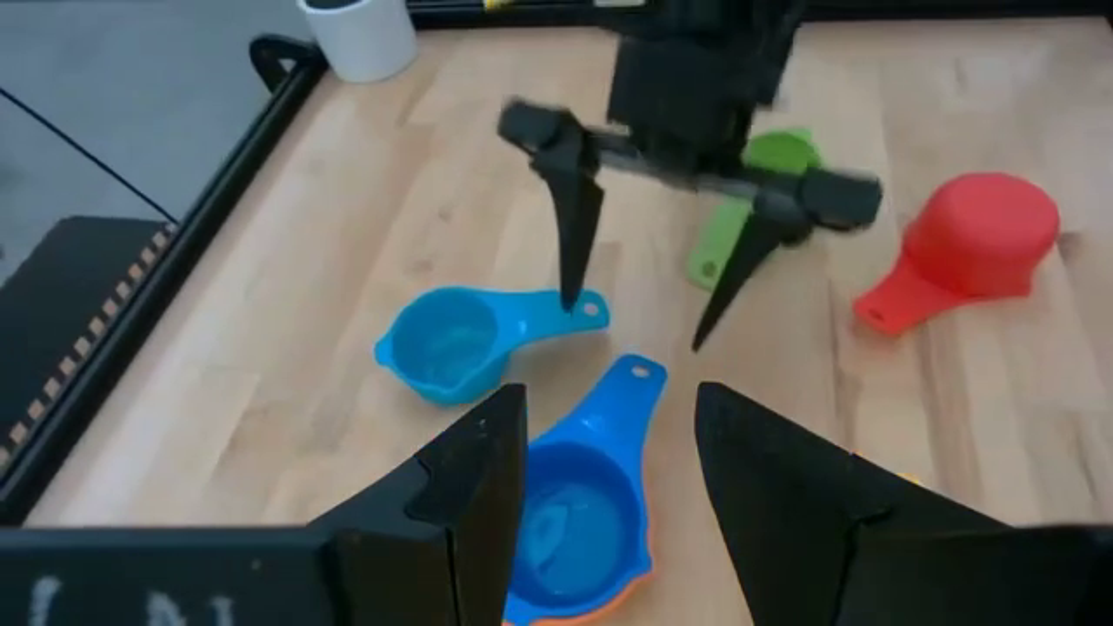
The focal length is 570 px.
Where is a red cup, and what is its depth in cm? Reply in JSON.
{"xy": [983, 232], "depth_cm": 33.0}
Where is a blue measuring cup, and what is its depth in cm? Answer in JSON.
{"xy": [454, 336], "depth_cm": 37.7}
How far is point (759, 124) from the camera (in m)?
0.467
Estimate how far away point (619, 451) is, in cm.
27.5
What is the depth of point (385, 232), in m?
0.457
